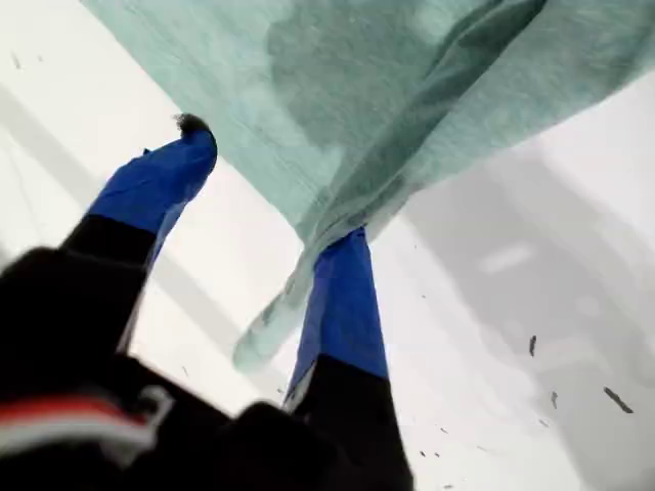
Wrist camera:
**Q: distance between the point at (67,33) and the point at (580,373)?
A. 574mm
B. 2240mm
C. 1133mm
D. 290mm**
D

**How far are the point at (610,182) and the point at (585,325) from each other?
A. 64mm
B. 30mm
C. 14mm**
A

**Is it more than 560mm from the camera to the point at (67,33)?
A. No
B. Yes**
A

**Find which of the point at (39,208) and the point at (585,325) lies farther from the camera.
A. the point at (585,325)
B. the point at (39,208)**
B

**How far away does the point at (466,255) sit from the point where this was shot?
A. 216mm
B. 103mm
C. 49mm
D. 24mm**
A

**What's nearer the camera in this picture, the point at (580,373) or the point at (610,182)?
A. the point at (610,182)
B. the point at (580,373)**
A

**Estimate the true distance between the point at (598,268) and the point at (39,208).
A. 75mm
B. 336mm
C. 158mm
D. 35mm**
B

